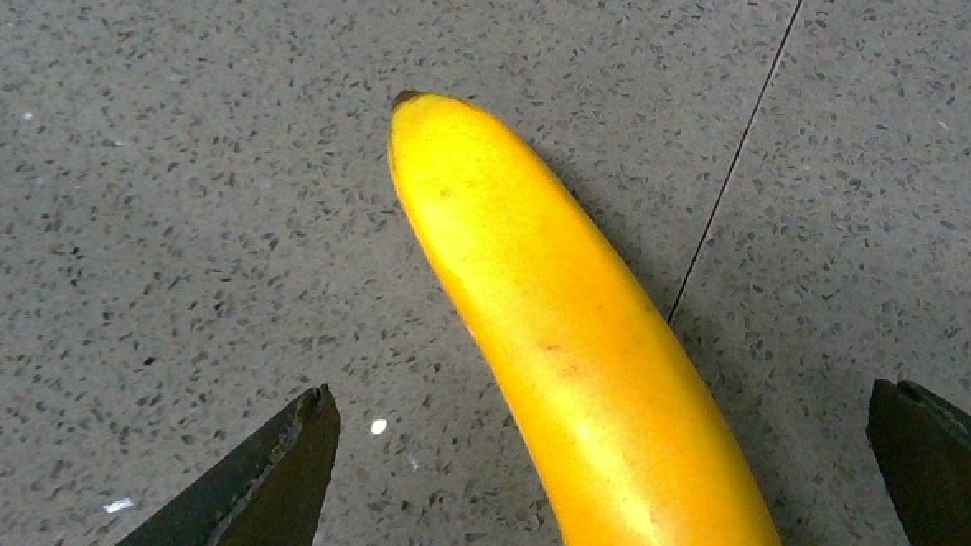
> To point the jaws dead-on at the banana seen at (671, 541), how much should they move horizontally and vertically in the gripper's own frame? In inches, please. Answer in a sentence.
In the wrist camera view, aligning the jaws with the banana takes a move of 0.6 inches right and 0.9 inches down.
